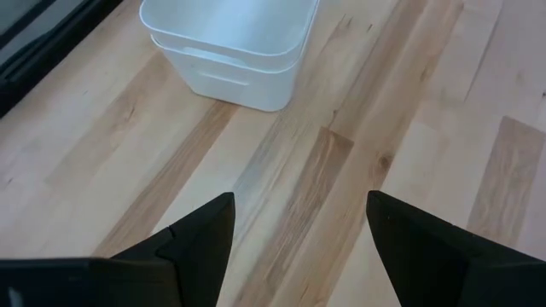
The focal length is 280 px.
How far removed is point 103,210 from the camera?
27.4 centimetres

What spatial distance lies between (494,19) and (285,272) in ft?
1.365

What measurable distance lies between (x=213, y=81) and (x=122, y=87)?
0.423 feet

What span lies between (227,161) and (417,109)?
8.73 inches

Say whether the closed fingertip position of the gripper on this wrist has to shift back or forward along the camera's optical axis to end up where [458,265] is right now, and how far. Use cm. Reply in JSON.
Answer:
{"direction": "back", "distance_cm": 5.1}

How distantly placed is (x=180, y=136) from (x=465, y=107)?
324 millimetres

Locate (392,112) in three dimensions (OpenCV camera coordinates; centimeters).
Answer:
(13.2, -5.0, 31.2)

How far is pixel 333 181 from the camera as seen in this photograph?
28.4 centimetres

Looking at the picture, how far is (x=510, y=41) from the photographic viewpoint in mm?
348

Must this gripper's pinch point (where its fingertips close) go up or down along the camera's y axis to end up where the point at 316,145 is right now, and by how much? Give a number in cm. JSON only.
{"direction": "up", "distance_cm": 3.1}

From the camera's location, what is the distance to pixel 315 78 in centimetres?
32.7

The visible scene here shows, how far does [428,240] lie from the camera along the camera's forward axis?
68 mm

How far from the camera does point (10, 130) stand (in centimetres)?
30.5

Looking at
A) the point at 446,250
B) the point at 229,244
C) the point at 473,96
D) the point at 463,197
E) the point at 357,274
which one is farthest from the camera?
the point at 473,96

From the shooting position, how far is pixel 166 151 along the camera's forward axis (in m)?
0.296

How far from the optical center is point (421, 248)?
0.071 m

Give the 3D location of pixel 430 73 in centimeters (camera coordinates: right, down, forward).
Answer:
(18.7, -10.0, 33.1)

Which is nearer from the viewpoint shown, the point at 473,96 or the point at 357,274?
the point at 357,274

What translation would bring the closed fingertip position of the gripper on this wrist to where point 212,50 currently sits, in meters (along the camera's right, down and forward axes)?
(-0.063, -0.107, 0.118)

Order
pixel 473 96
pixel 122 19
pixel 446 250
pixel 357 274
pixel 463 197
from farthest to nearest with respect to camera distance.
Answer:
1. pixel 122 19
2. pixel 473 96
3. pixel 463 197
4. pixel 357 274
5. pixel 446 250

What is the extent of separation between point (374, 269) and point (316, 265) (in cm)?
5.4

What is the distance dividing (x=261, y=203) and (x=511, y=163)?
26.9 centimetres

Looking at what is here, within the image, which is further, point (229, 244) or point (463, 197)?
point (463, 197)

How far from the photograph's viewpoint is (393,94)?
12.62 inches

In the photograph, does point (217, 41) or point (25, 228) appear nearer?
point (25, 228)

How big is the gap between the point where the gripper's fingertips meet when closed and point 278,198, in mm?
170

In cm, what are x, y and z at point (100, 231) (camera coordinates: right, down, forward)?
(-17.1, 7.3, 26.7)
